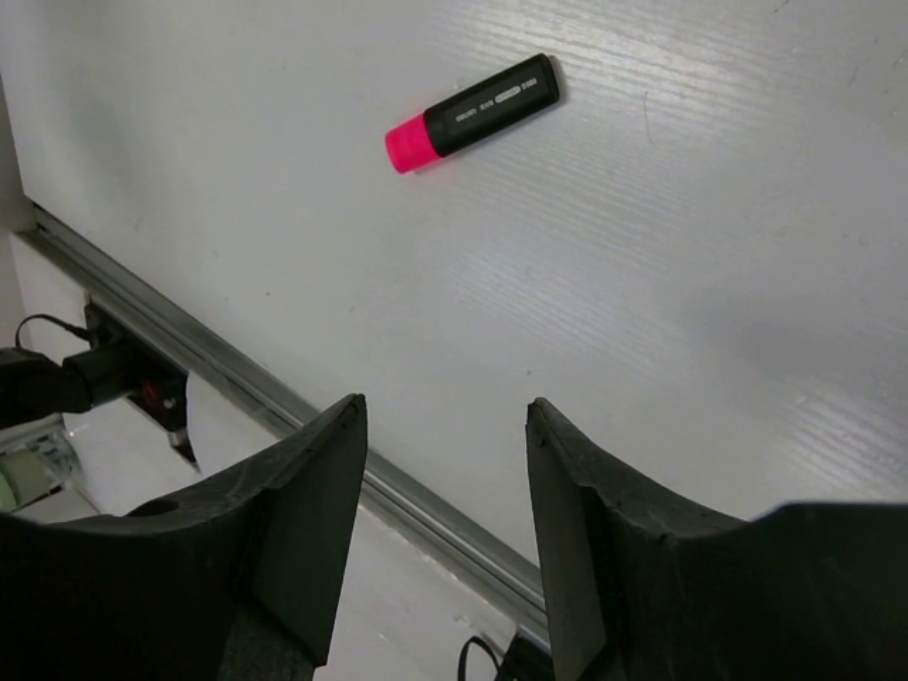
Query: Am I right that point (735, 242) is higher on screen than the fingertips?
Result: Yes.
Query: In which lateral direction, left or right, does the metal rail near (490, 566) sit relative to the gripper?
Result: Looks like right.
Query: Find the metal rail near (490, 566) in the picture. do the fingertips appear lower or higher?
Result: The fingertips are higher in the picture.
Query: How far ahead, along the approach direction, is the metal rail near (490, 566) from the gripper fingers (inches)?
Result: 2.1 in more.
